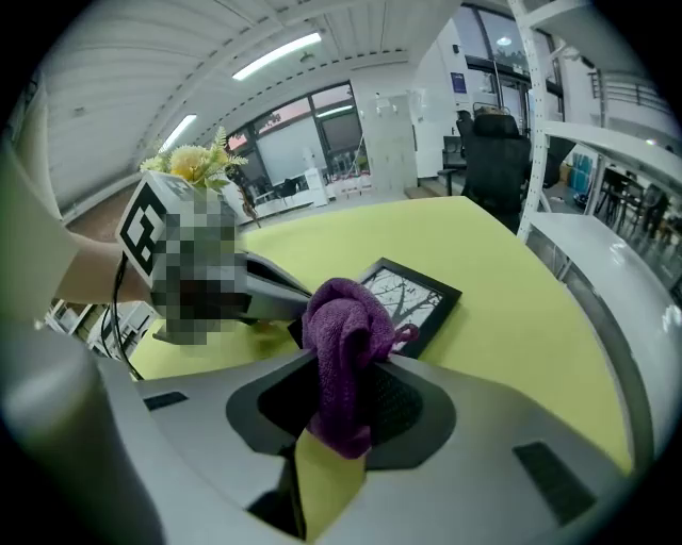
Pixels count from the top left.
Question: Check whether pixel (426, 303) lies at a greater depth than pixel (298, 231).
Answer: no

Question: Point to the fabric.
Answer: (344, 346)

